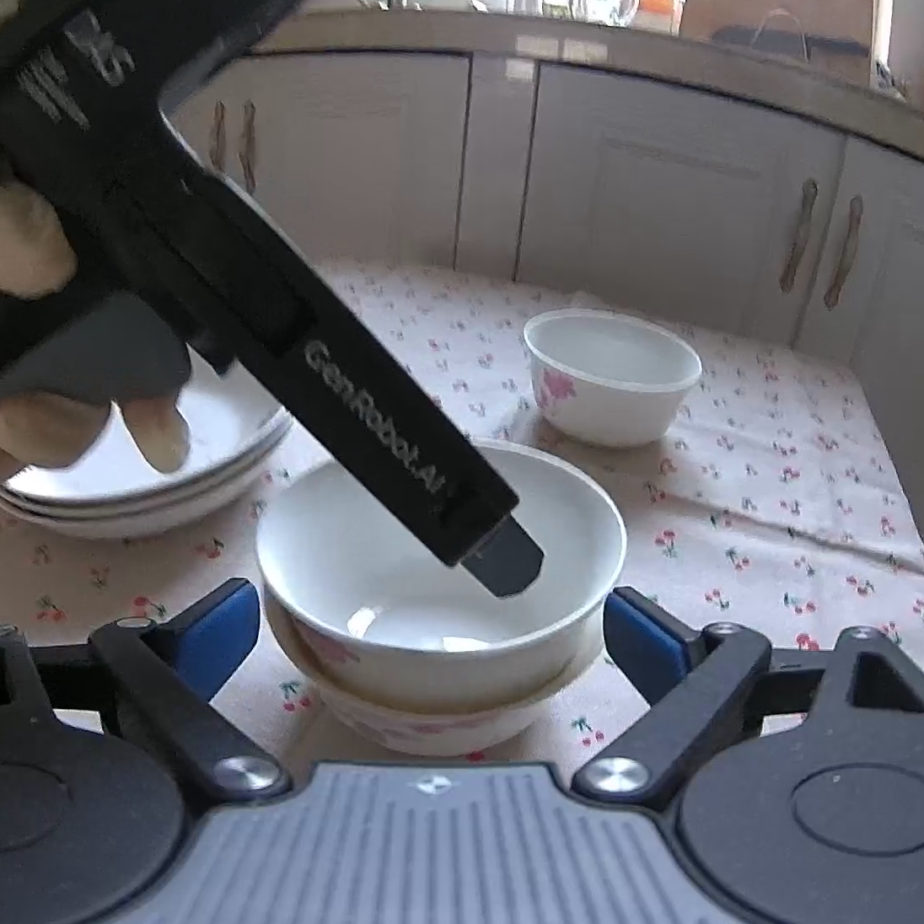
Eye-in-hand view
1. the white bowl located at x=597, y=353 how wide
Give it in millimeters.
It measures about 87 mm.
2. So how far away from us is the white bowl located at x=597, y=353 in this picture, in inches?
16.1 in.
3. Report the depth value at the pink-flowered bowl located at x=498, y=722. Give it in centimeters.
That's 14.8 cm.
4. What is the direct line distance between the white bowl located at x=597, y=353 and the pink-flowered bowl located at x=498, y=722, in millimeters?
It's about 308 mm.
